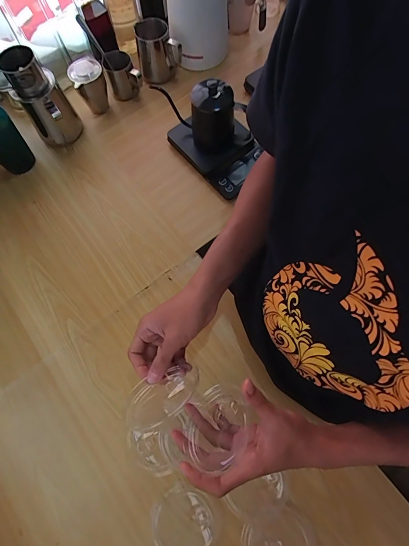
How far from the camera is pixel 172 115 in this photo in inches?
25.78

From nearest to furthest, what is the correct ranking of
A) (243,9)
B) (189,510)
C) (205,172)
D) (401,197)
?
(401,197) → (189,510) → (205,172) → (243,9)

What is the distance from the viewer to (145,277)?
54.3 centimetres

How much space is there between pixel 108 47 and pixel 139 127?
0.211m

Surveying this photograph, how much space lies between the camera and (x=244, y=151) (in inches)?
23.41

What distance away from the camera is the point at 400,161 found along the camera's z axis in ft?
1.223

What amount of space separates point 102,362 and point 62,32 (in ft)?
2.188

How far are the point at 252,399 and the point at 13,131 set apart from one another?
0.624 metres

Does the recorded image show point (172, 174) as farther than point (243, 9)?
No

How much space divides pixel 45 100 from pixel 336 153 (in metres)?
0.496

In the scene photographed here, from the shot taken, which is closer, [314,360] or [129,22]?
[314,360]

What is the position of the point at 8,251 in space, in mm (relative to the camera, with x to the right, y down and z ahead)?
(-365, -40, 577)

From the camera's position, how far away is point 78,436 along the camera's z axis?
18.20 inches

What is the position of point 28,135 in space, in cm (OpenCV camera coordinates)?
(-39.8, -31.1, 70.2)

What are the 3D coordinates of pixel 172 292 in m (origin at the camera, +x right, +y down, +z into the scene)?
(-0.057, 0.035, 0.548)

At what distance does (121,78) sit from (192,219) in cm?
33.6

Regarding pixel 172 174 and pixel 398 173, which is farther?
pixel 172 174

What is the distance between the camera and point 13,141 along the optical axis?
0.594 metres

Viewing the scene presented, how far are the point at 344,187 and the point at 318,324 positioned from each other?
0.602ft

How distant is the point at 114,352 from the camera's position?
512mm

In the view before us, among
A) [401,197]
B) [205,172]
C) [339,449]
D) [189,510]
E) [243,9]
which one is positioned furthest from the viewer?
[243,9]

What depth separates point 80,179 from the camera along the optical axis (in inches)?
24.01

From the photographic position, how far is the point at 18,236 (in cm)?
58.1
